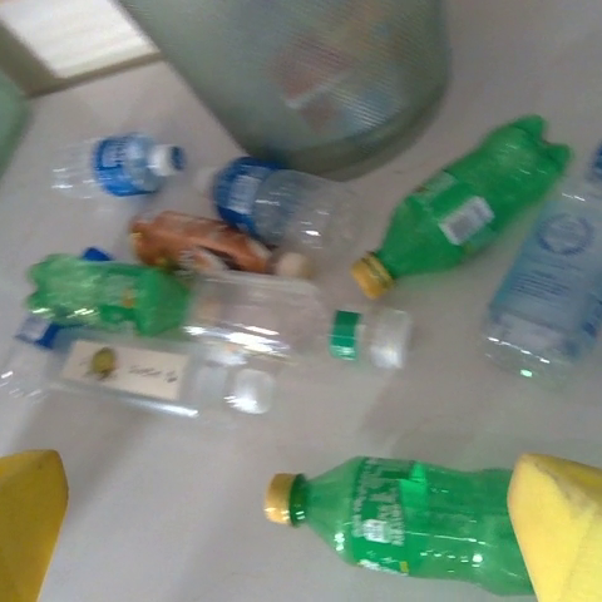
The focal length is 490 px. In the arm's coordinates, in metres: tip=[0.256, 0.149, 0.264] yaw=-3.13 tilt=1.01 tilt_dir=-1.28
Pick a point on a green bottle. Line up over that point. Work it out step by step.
Green bottle: pixel (404, 517)
Going straight down, the gripper lands at: (438, 529)
Offset right in the image ≈ -0.016 m
Offset up in the image ≈ 0.006 m
Image right, in the arm's axes = (cos(yaw), sin(yaw)) = (cos(-3.13), sin(-3.13)) = (-1.000, -0.012)
Image up, in the arm's axes = (-sin(yaw), cos(yaw)) = (0.012, -1.000)
Move = offset right · image right + offset up · image up = -0.016 · (-1.000, -0.012) + 0.006 · (0.012, -1.000) = (0.016, -0.006) m
New position = tip + move = (0.256, 0.149) + (0.016, -0.006) = (0.272, 0.143) m
Distance to move = √(0.016² + (-0.006)²) = 0.017 m
Lined up already (within 0.02 m)? 0.017 < 0.02, so yes
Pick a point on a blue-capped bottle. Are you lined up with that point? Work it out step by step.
Blue-capped bottle: pixel (552, 301)
Going straight down, the gripper lands at: (438, 529)
Offset right in the image ≈ 0.077 m
Offset up in the image ≈ 0.115 m
Image right, in the arm's axes = (cos(yaw), sin(yaw)) = (cos(-3.13), sin(-3.13)) = (-1.000, -0.012)
Image up, in the arm's axes = (-sin(yaw), cos(yaw)) = (0.012, -1.000)
Move = offset right · image right + offset up · image up = 0.077 · (-1.000, -0.012) + 0.115 · (0.012, -1.000) = (-0.076, -0.116) m
New position = tip + move = (0.256, 0.149) + (-0.076, -0.116) = (0.180, 0.033) m
Distance to move = √((-0.076)² + (-0.116)²) = 0.139 m
Lined up (within 0.02 m)? 0.139 ≥ 0.02, so no
